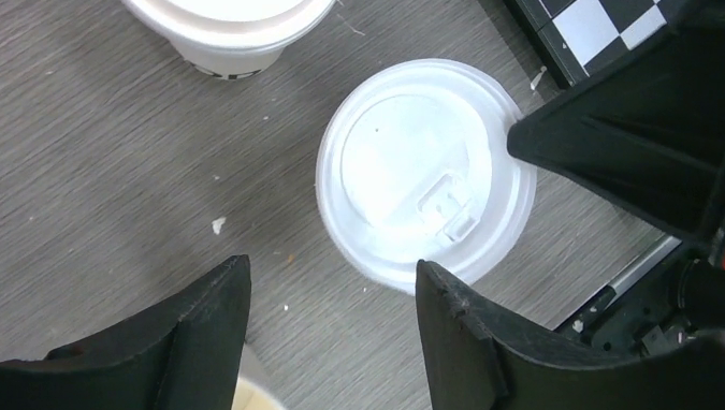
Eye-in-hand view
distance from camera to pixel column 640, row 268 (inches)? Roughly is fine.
It's 14 inches away.
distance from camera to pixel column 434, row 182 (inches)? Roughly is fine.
It's 8 inches away.
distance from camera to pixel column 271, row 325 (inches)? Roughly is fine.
It's 11 inches away.
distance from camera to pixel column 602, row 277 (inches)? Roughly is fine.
It's 13 inches away.
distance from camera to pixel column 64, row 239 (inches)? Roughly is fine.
It's 10 inches away.
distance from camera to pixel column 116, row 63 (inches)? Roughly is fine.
It's 10 inches away.
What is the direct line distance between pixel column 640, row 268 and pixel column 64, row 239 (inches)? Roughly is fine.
Somewhere around 15 inches.
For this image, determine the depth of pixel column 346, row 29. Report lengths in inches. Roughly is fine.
11 inches, roughly.
